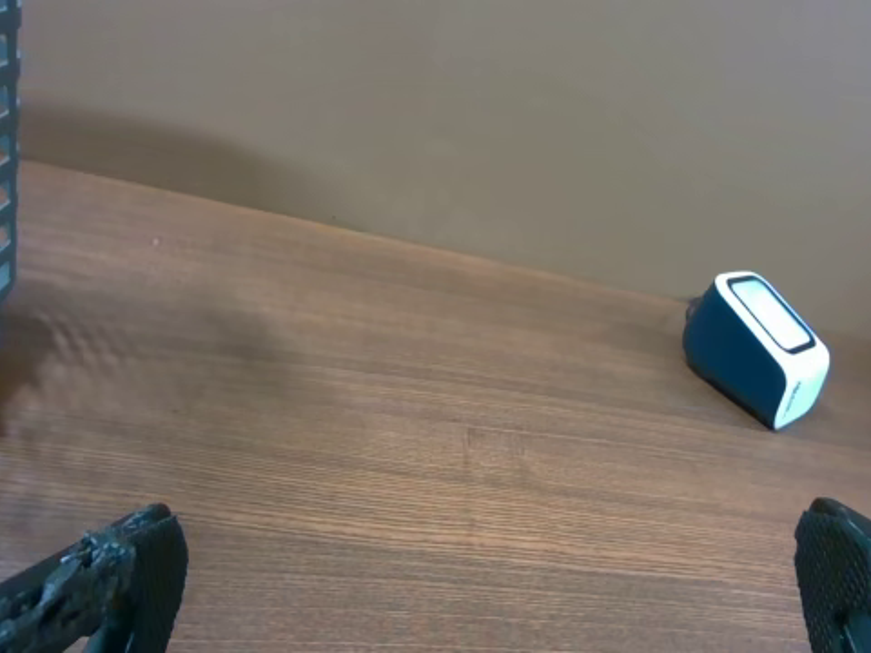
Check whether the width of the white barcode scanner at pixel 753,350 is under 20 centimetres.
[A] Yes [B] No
A
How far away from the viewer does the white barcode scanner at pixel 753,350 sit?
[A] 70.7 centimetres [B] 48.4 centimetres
B
